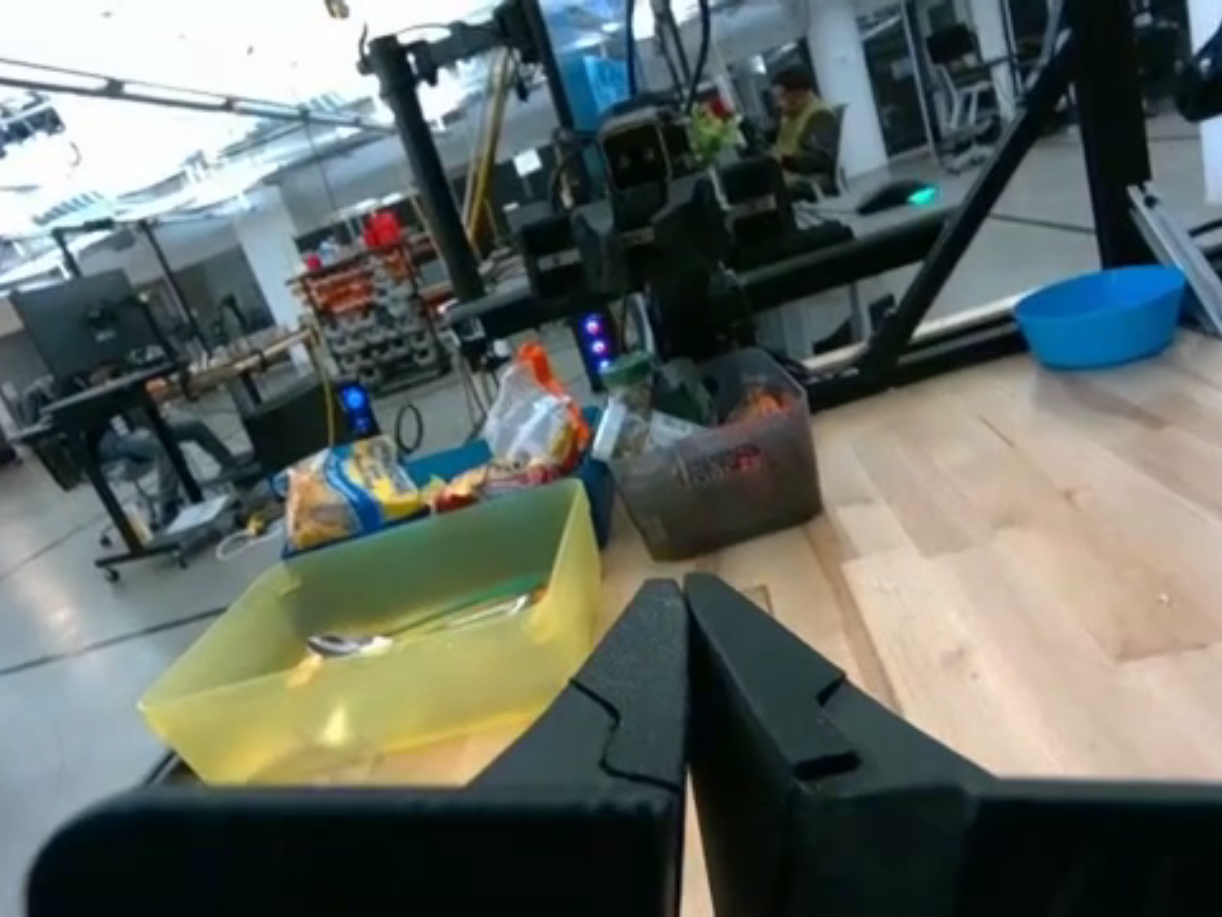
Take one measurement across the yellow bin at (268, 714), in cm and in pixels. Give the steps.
True span ≈ 27.2 cm
Edge pixels: (143, 715), (600, 582)
Span in pixels = √((600 − 143)² + (715 − 582)²) = 476 px
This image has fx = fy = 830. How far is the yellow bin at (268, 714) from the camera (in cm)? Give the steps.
Depth = focal length × true span ÷ span in pixels = 830 × 27.2 ÷ 476 = 47.4 cm
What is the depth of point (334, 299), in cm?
508.4
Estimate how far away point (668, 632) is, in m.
0.086
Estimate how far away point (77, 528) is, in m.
5.274
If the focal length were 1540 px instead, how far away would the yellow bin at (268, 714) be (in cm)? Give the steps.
Depth = focal length × true span ÷ span in pixels = 1540 × 27.2 ÷ 476 = 88.0 cm
